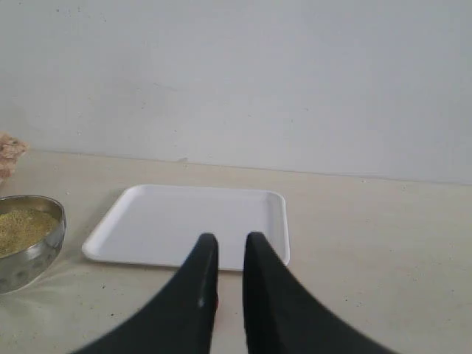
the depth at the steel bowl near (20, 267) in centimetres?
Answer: 36.9 cm
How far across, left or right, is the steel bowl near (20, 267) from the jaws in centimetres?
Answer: Left: 21.3 cm
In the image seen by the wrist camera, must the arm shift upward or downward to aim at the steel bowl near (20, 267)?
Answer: Down
